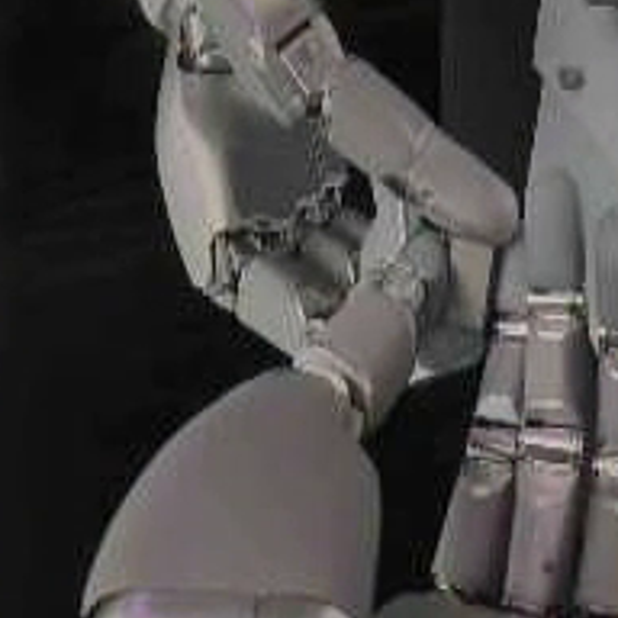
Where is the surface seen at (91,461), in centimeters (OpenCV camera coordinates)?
(-48.7, 25.4, 89.8)

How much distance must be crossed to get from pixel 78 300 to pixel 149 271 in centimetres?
22.8

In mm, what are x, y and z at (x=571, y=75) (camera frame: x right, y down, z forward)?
(157, -122, 226)

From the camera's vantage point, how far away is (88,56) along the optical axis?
112.0 cm

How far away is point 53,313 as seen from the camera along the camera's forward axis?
46.50 inches

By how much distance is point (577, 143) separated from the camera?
0.26 m

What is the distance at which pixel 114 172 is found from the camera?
1.39m

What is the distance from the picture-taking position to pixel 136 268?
1.20 meters

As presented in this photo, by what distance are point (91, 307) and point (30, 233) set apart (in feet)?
1.68

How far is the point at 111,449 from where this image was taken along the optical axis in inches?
35.81

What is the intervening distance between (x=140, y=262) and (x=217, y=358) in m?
0.41

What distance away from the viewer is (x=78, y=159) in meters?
1.34

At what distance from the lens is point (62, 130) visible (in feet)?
4.13

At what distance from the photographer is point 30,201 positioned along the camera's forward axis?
4.628 ft

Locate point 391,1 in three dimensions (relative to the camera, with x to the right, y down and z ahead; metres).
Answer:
(0.192, -0.675, 1.079)
